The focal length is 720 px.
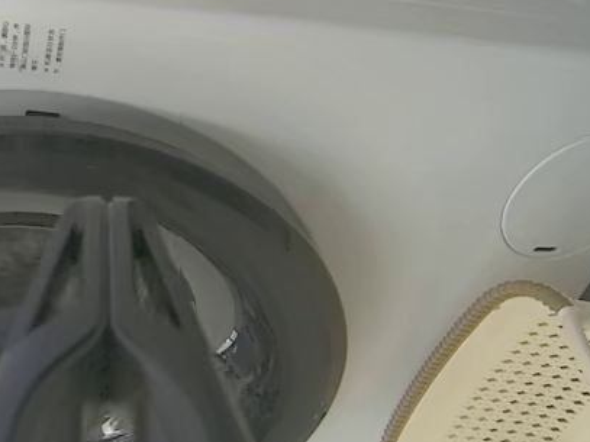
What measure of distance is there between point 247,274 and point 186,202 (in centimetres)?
7.5

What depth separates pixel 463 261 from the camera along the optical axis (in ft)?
1.842

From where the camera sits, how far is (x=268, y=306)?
1.595 ft

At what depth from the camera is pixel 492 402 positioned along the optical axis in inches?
24.82

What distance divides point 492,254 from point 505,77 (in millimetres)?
148

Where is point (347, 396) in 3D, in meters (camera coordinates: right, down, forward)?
(0.037, 0.140, 0.640)

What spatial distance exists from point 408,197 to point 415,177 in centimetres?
1.7

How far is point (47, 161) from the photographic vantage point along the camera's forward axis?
1.208 feet

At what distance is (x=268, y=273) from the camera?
0.462 meters

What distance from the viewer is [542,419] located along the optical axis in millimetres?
646

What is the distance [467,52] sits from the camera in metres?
0.444

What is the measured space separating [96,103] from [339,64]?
0.469 ft

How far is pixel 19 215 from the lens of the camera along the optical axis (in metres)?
0.406

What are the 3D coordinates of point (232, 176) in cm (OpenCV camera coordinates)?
(-3.5, -2.5, 41.6)

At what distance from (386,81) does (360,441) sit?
0.365m

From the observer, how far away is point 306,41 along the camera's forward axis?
40.9 cm

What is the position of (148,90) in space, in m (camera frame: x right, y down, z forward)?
(-0.081, -0.074, 0.400)
